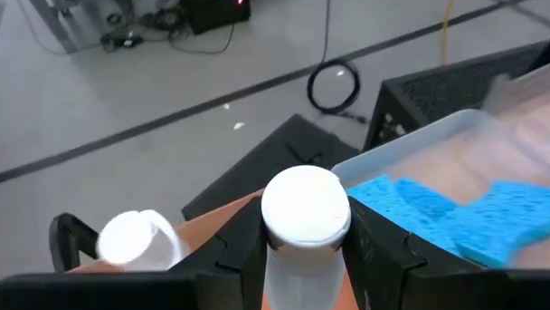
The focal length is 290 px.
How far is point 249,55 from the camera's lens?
6.468 feet

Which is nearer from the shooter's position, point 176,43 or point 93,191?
point 93,191

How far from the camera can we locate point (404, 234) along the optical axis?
0.07 m

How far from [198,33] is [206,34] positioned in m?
0.07

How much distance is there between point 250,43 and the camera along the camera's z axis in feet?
6.75

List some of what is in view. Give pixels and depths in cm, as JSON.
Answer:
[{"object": "white capped bottle", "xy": [306, 227], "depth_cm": 8.7}]

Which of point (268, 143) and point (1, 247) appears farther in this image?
point (1, 247)

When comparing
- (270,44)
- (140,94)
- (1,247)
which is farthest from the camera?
(270,44)

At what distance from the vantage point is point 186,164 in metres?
1.44

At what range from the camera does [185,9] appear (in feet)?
6.75

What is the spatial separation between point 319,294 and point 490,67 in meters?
0.96

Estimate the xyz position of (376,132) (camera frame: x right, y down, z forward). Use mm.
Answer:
(337, -73, 973)

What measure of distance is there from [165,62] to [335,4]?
1.42m

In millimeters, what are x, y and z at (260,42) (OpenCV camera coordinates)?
(-101, -796, 2066)

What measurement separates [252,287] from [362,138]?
148.1cm

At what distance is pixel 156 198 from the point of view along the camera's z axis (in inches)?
52.48

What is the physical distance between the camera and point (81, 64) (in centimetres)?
201.9

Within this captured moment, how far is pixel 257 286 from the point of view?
7.9 cm
